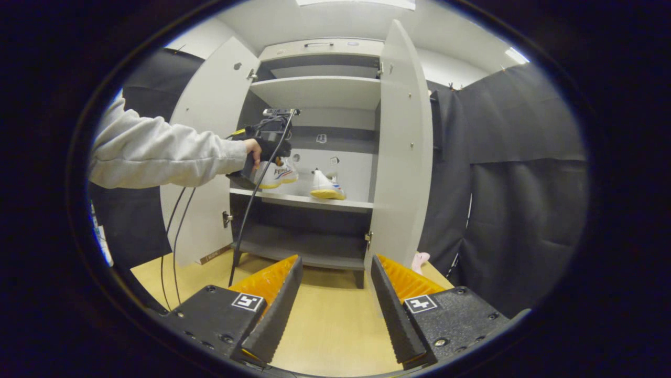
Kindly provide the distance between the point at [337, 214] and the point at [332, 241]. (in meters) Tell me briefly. The Euclidean distance from the point at [337, 214] to the point at [332, 241] measures 0.138 m.
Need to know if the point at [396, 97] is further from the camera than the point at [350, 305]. No.
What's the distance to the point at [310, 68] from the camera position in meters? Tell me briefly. The distance between the lens and the point at [310, 68] is 0.517 m.
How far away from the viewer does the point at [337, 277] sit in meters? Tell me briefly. From the lens, the point at [337, 277] is about 0.516 m away.
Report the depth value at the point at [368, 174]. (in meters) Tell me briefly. Along the camera's viewing axis, the point at [368, 174] is 0.716 m out.
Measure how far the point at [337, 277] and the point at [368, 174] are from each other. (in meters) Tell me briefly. Measured in 3D, the distance from the point at [337, 277] to the point at [368, 174] is 0.491 m.
